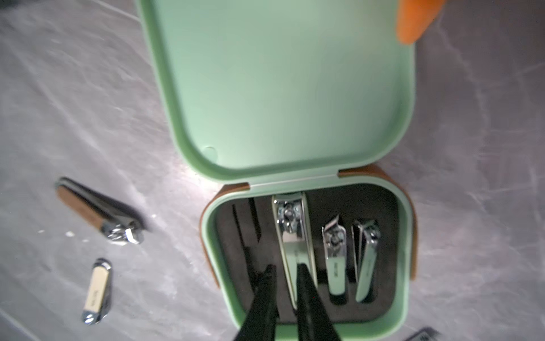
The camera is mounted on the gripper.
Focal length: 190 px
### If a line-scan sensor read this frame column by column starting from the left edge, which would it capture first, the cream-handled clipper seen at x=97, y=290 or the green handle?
the cream-handled clipper

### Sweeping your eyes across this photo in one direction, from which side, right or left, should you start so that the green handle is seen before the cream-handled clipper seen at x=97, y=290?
right

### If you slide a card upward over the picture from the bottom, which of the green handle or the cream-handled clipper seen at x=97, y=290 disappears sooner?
the cream-handled clipper

